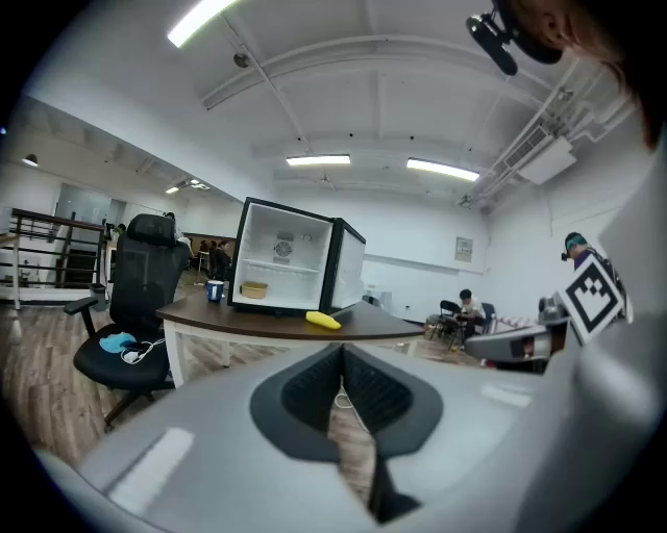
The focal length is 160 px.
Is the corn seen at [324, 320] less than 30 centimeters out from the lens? No
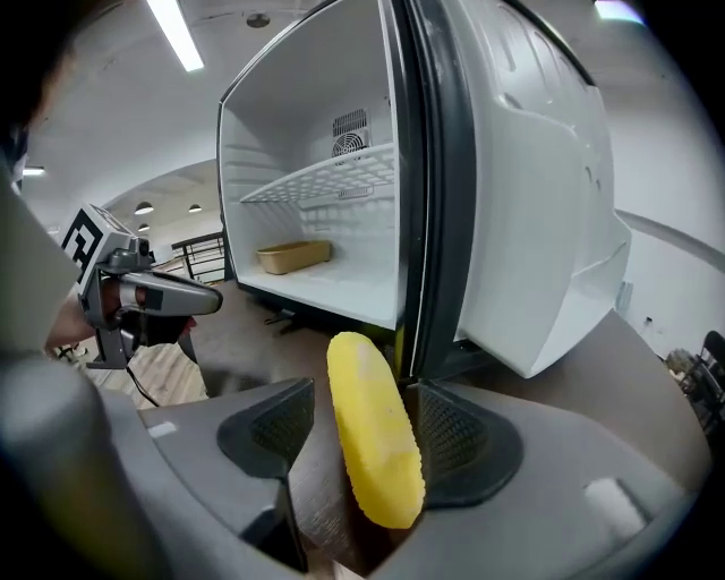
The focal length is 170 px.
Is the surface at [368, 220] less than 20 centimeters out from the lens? No
